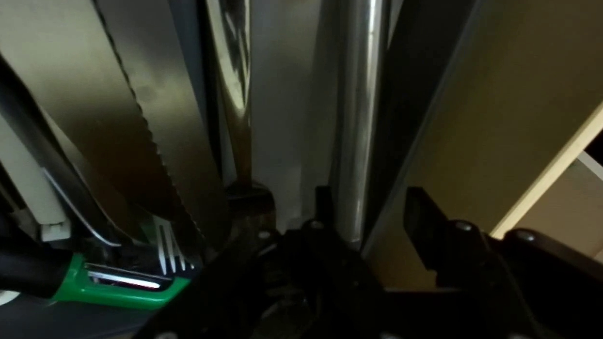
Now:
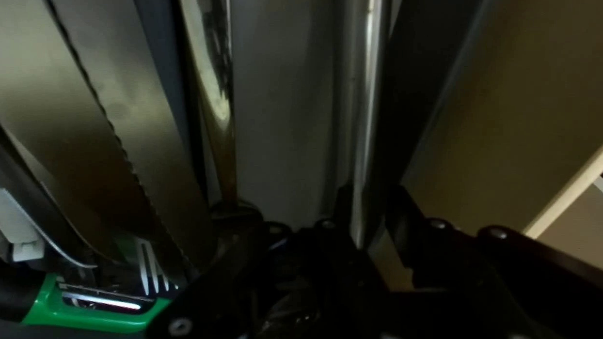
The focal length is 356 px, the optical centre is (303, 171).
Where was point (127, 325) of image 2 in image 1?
[148, 301]
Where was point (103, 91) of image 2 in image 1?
[134, 75]
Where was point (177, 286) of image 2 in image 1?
[193, 266]
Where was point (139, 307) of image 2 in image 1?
[158, 285]
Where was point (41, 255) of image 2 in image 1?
[68, 236]
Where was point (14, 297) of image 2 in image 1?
[44, 274]
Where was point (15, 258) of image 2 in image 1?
[44, 238]
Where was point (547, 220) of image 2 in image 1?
[542, 189]
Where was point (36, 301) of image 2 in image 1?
[65, 278]
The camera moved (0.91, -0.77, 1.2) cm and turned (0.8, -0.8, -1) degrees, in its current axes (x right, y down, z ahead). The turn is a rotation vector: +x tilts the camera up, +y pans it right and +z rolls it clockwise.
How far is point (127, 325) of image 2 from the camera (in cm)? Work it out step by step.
Match in image 1: (148, 301)
Lens distortion: small
Corrected for the turn = (148, 301) rotated by (-0.8, 0.8, 1) degrees = (151, 303)
Disparity in x = 151 - 127 = 24 px
Pixels from centre = 151 - 303 = -152 px
Depth = (focal length * move right - pixels from centre * move ahead) / disparity = (356 * 0.91 - (-152) * 1.2) / 24 = (323.96 - (-182.4)) / 24 = 506.36 / 24 = 21.1 cm
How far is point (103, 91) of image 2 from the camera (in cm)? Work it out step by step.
Match in image 1: (134, 75)
Lens distortion: small
Corrected for the turn = (134, 75) rotated by (-0.8, 0.8, 1) degrees = (142, 78)
Disparity in x = 142 - 103 = 39 px
Pixels from centre = 142 - 303 = -161 px
Depth = (focal length * move right - pixels from centre * move ahead) / disparity = (356 * 0.91 - (-161) * 1.2) / 39 = (323.96 - (-193.2)) / 39 = 517.16 / 39 = 13.3 cm
